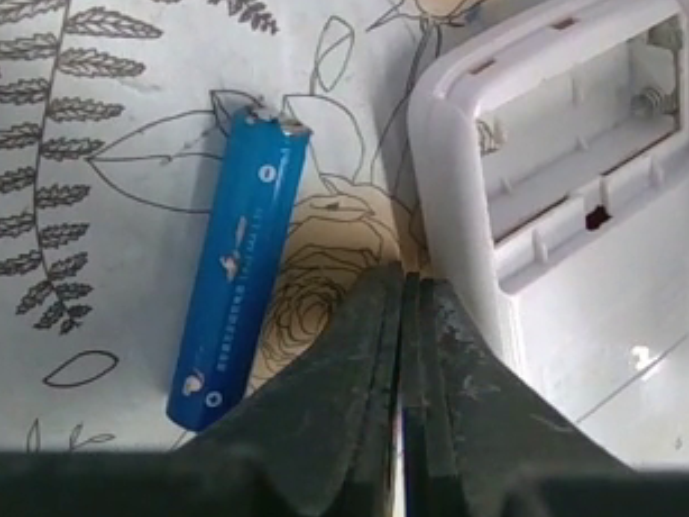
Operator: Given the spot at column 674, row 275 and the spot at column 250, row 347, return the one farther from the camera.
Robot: spot at column 674, row 275
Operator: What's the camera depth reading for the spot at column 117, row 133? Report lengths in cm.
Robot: 11.8
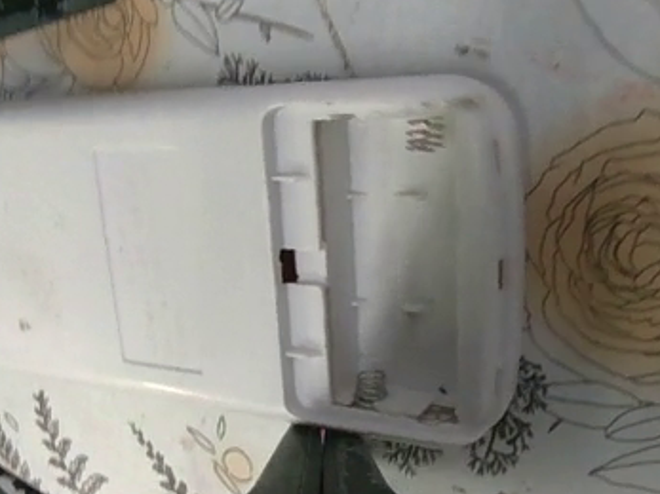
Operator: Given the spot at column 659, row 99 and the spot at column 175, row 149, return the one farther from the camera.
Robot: spot at column 175, row 149
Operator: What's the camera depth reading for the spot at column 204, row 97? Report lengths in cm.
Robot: 13.2
